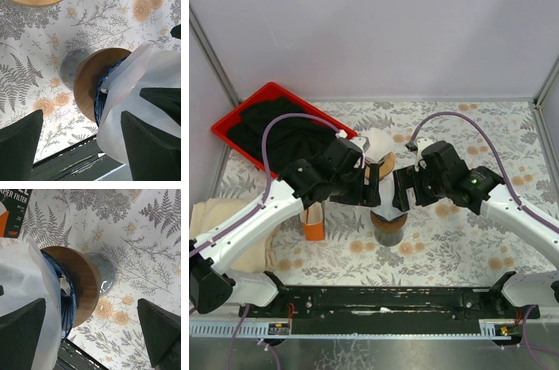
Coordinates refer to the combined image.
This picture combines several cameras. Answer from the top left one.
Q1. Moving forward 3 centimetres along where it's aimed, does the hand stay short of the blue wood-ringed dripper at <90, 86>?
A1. yes

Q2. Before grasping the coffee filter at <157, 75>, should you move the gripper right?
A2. yes

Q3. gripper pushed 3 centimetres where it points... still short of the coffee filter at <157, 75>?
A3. no

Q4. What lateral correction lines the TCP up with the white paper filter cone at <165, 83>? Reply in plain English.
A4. 7.4 centimetres to the right to line up with the white paper filter cone at <165, 83>.

